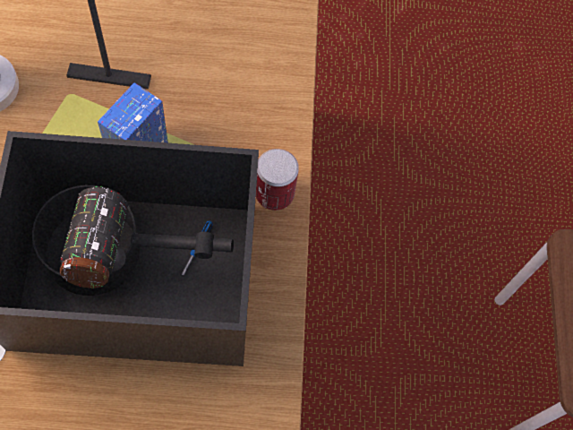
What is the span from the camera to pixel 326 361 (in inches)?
88.68

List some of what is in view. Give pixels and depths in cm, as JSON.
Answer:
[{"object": "jar", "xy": [93, 237], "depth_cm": 125.6}, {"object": "cylinder", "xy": [204, 245], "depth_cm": 135.1}]

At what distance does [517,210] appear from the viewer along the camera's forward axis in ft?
8.12

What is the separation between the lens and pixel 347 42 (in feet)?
8.79

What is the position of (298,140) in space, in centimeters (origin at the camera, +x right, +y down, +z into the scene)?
(2.3, -14.4, 159.4)

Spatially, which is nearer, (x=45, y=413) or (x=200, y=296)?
(x=45, y=413)

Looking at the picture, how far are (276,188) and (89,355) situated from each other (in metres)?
0.42

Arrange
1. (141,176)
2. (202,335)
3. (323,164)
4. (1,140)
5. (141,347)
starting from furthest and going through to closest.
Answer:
(323,164)
(1,140)
(141,176)
(141,347)
(202,335)

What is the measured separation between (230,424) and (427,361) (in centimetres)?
102.1

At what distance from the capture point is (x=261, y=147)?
1.58m

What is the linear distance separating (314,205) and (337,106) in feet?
1.15

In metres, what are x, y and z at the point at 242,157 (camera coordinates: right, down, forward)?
(-0.071, -0.093, 1.335)

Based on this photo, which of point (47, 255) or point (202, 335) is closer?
point (202, 335)

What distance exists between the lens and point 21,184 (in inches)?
54.36

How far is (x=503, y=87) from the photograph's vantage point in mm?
2648

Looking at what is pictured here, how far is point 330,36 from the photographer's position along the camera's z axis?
268.7 cm

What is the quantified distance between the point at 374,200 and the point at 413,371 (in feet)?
1.70

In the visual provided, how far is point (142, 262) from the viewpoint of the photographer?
1470mm
